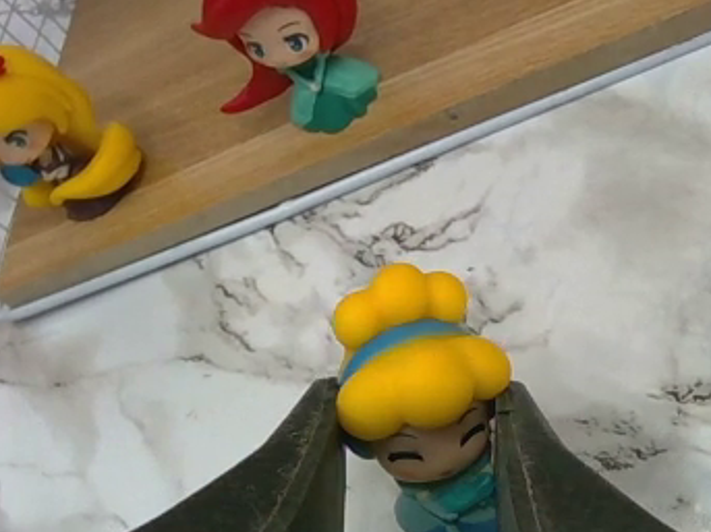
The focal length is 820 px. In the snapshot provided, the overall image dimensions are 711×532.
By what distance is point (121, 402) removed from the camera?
0.766ft

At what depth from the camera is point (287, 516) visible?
0.09m

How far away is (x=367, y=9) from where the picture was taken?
0.811ft

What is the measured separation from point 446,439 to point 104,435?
0.435 ft

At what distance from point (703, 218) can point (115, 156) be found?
0.17 meters

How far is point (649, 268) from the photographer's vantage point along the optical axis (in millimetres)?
168

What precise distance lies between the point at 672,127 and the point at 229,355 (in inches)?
4.97

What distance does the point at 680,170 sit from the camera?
0.577ft

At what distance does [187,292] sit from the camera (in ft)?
0.80

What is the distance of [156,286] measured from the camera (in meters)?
0.25

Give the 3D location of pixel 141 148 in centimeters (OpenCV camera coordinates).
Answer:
(-6.7, -3.7, 27.0)

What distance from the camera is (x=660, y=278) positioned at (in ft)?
0.54

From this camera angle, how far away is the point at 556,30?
0.20 m

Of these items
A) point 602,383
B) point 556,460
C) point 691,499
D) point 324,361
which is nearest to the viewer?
point 556,460

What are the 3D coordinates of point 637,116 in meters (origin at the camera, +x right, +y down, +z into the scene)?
(0.068, -0.036, 0.190)

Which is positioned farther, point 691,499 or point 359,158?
point 359,158

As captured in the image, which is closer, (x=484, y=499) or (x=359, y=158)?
(x=484, y=499)

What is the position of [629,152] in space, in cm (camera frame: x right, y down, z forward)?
(6.4, -2.7, 18.6)

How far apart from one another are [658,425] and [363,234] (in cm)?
9.6

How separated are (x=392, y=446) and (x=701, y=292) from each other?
0.07 meters

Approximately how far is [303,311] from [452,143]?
0.06m

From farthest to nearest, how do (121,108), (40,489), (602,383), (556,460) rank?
(121,108), (40,489), (602,383), (556,460)

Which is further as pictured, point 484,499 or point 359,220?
point 359,220
